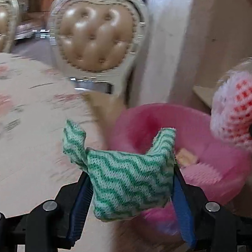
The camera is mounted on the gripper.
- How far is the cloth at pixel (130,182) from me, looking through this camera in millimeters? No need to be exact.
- Looks like 90 millimetres.
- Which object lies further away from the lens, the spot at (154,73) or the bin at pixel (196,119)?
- That would be the spot at (154,73).
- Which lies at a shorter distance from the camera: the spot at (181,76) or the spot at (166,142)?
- The spot at (166,142), by the look of it.
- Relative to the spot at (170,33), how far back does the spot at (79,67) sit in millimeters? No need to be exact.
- By about 435 millimetres.
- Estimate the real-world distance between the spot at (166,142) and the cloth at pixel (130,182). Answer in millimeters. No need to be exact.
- roughly 32 millimetres
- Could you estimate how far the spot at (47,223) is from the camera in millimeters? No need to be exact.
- About 63 millimetres from the camera.
